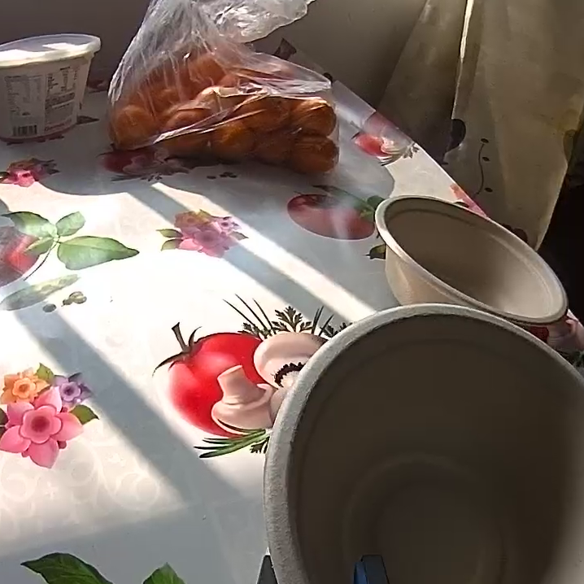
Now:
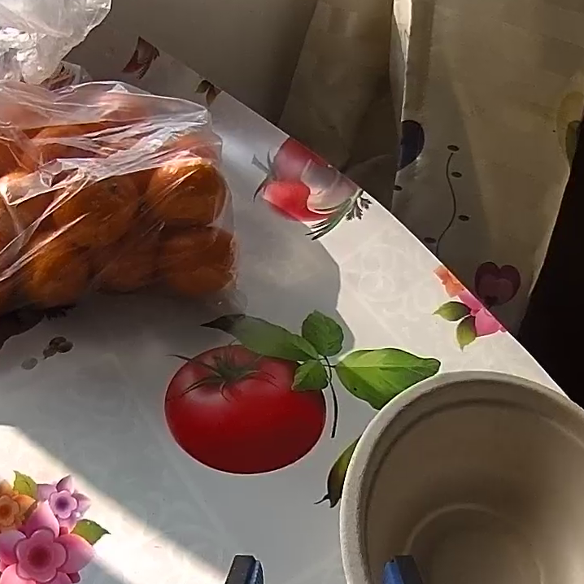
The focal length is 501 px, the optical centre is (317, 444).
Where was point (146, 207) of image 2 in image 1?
[291, 118]
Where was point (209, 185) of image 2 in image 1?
[328, 115]
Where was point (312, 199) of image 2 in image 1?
[384, 145]
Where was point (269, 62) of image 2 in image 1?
[369, 75]
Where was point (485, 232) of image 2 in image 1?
[503, 202]
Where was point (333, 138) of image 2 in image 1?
hidden
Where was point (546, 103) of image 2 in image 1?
[551, 116]
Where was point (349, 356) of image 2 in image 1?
hidden
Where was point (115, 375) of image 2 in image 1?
[260, 190]
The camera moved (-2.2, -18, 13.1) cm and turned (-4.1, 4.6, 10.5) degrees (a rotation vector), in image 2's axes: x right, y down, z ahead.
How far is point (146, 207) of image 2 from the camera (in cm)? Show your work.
Match in image 1: (291, 118)
Lens distortion: too large to triangulate
Depth by eye ~ 20.0 cm
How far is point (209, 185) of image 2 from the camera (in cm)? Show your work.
Match in image 1: (328, 115)
Lens distortion: too large to triangulate
Depth by eye ~ 20.9 cm
